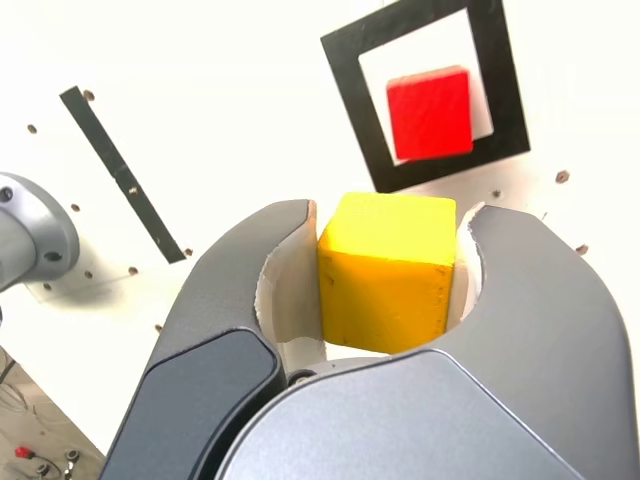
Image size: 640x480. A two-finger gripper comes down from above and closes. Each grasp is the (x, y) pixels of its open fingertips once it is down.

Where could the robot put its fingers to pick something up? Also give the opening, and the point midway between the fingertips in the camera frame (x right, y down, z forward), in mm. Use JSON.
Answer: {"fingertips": [[373, 119], [485, 98]], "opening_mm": 63, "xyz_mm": [64, -76, 225]}

